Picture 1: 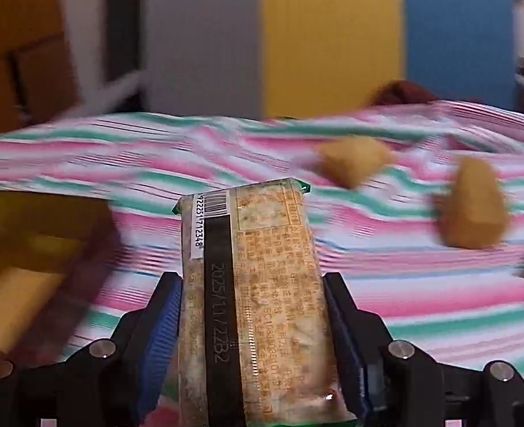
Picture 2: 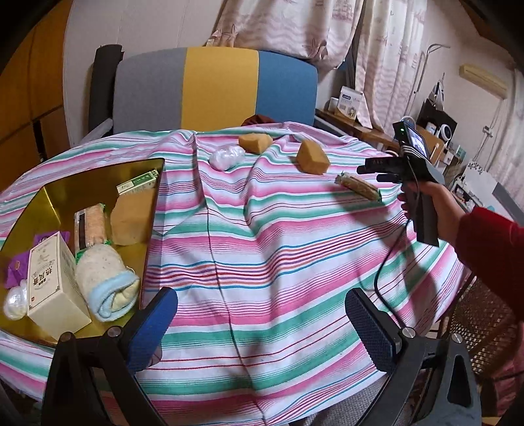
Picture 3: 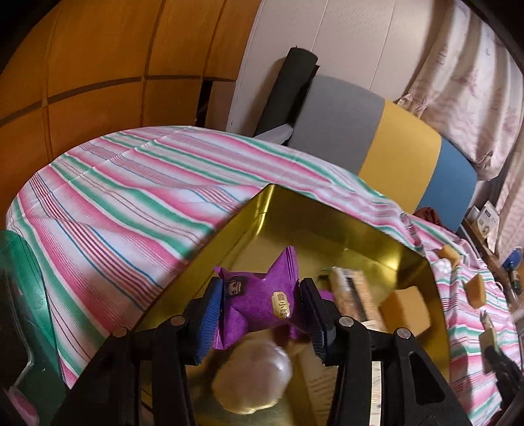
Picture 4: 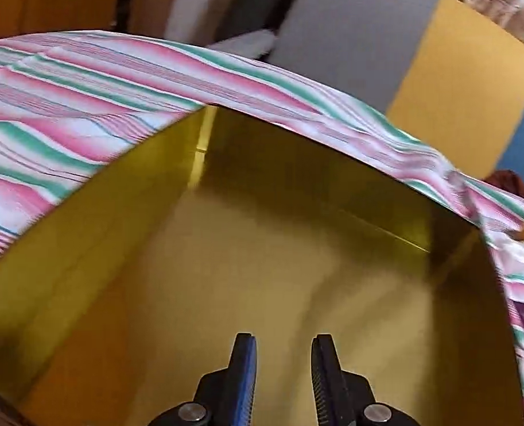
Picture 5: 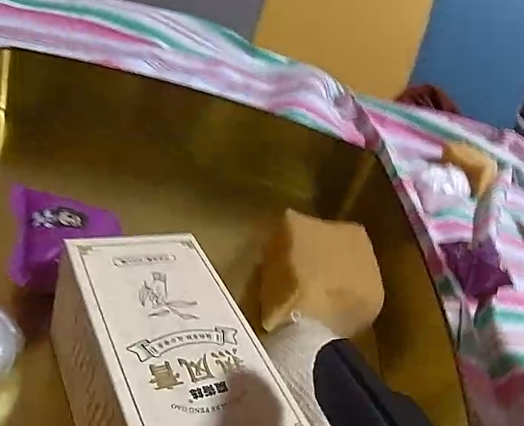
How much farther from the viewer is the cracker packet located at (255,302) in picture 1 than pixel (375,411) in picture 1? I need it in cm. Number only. 4.0
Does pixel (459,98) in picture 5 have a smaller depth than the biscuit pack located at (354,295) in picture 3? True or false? false
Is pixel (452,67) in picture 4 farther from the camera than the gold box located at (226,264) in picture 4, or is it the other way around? pixel (452,67) in picture 4
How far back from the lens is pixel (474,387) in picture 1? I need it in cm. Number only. 6.7
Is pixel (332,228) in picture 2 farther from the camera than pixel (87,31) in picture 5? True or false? false
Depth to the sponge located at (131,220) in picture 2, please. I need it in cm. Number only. 19.3
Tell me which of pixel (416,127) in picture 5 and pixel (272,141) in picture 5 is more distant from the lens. pixel (416,127) in picture 5
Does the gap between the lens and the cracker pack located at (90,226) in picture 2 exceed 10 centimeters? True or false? true
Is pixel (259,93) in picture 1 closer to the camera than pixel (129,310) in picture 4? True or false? false
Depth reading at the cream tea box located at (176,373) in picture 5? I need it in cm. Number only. 12.3
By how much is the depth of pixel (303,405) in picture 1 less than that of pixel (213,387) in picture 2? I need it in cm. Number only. 3.7
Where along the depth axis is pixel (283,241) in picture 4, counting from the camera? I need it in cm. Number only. 26.2
